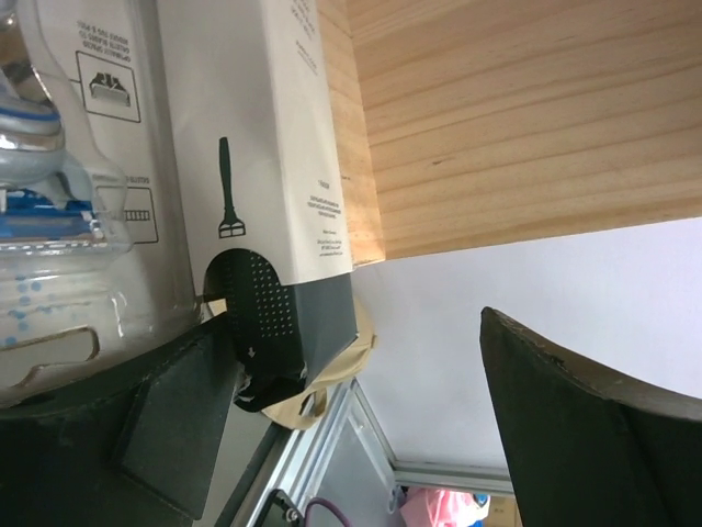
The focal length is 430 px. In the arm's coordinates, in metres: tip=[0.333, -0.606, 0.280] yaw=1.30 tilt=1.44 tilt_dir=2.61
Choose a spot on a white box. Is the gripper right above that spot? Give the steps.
White box: pixel (245, 59)
Going straight down, the gripper lands at: (344, 321)
Offset right in the picture ≈ -0.069 m
Offset up in the picture ≈ 0.055 m
Picture right, in the arm's axes = (cos(yaw), sin(yaw)) = (cos(1.30), sin(1.30)) = (0.267, 0.964)
Picture up, in the arm's axes = (-sin(yaw), cos(yaw)) = (-0.964, 0.267)
Move = offset right × picture right + offset up × picture up = -0.069 × (0.267, 0.964) + 0.055 × (-0.964, 0.267) = (-0.071, -0.052) m
Target = tip + move = (0.333, -0.606) + (-0.071, -0.052) = (0.262, -0.658) m
Distance to move = √((-0.071)² + (-0.052)²) = 0.088 m
Lined up (within 0.02 m)? 0.088 ≥ 0.02, so no
